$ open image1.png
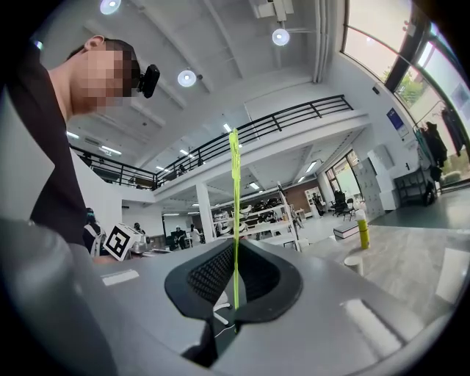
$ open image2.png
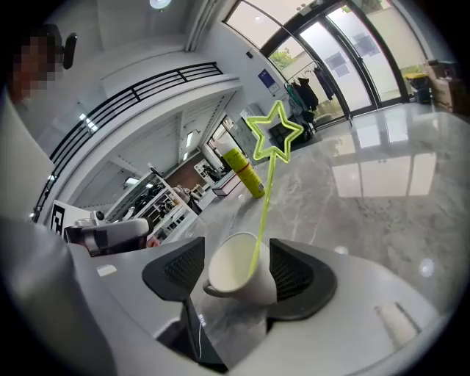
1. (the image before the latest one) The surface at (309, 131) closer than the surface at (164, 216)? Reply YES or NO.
YES.
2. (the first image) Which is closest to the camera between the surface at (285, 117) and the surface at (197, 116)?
The nearer one is the surface at (285, 117).
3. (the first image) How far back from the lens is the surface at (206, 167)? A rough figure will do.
Approximately 306 cm.
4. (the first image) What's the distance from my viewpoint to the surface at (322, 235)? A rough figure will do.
Roughly 302 cm.
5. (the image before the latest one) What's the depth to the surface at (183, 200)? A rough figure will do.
Roughly 535 cm.
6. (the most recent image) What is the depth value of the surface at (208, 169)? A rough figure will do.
It's roughly 538 cm from the lens.
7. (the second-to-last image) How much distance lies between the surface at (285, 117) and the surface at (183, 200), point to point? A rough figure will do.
I get 563 cm.
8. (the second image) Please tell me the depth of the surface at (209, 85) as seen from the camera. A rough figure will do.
Approximately 220 cm.
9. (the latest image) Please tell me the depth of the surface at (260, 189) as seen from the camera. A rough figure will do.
37 cm or so.
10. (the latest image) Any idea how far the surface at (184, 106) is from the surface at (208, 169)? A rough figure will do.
Around 351 cm.
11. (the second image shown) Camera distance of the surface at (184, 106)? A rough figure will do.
I'd say 201 cm.
